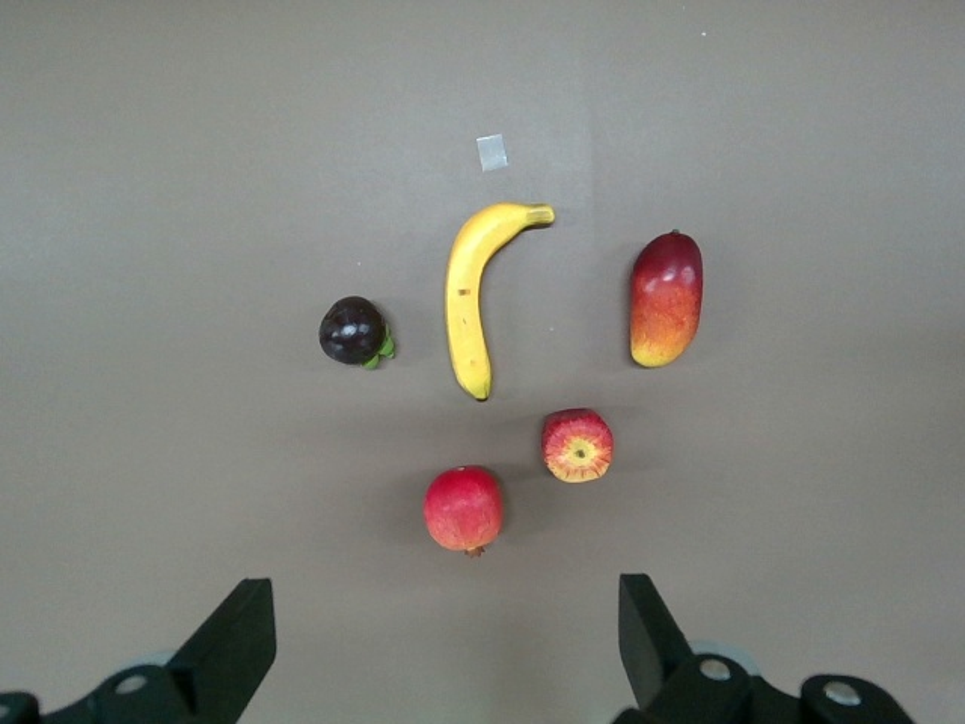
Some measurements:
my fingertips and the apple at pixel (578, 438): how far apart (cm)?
I'd put it at 37.4 centimeters.

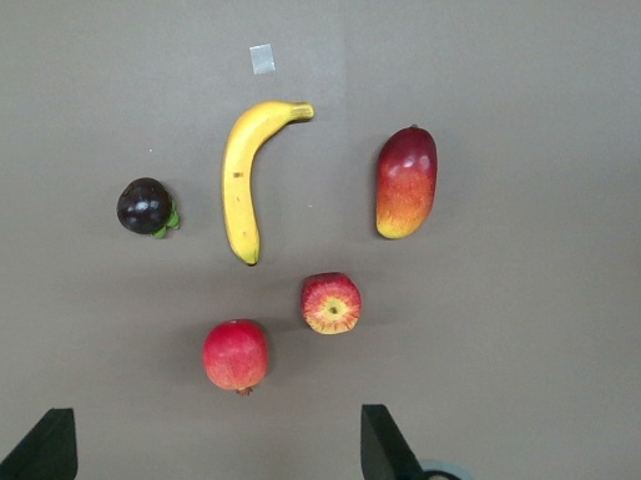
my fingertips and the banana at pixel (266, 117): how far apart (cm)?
I'd put it at 40.0 centimeters.

